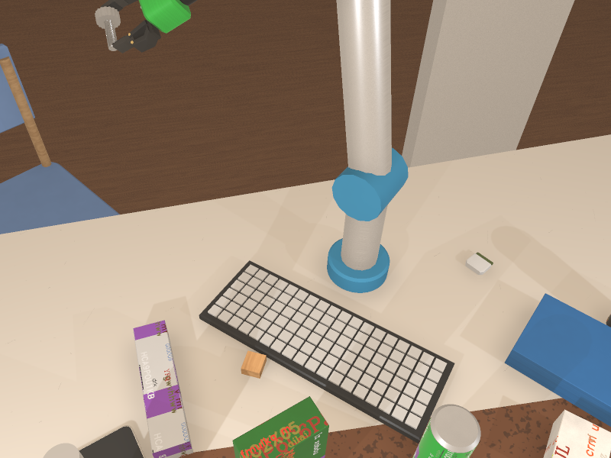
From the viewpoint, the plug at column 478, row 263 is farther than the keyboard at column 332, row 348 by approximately 13 cm.
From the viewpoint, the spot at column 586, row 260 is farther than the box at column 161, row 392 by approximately 23 cm.
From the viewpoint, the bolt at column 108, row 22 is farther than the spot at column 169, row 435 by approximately 22 cm.
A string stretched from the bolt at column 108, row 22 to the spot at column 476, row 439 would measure 81 cm.
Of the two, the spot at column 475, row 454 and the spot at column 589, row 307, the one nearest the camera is the spot at column 475, row 454.
